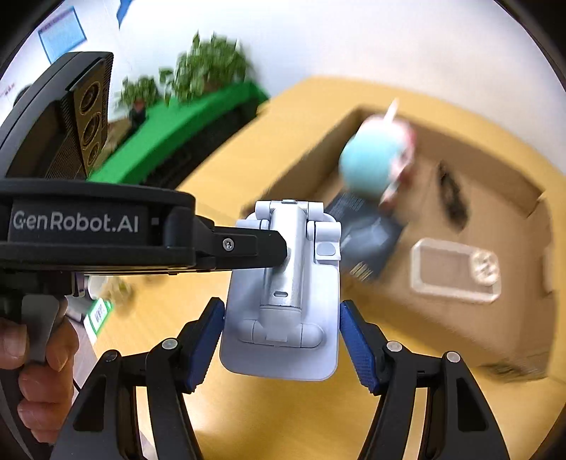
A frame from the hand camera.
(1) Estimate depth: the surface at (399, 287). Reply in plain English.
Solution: About 22.3 centimeters.
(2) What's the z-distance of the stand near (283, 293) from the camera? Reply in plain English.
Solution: That's 10.4 centimeters.
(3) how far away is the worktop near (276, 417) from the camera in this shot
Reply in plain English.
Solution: 17.8 centimeters or so.
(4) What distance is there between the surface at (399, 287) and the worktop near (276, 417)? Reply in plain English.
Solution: Around 20.2 centimeters, point to point.
